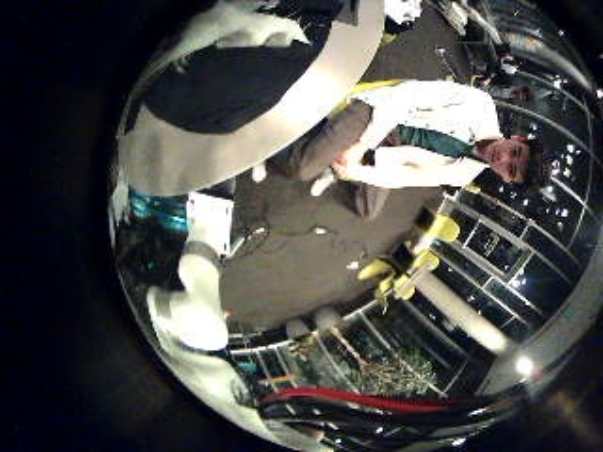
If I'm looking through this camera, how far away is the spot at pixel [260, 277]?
I'd say 120.5 cm.

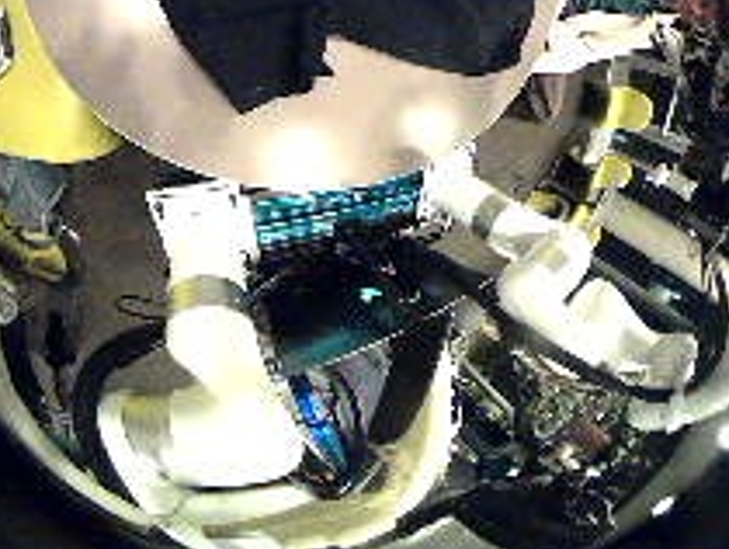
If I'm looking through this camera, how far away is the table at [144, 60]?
I'd say 13.7 cm.

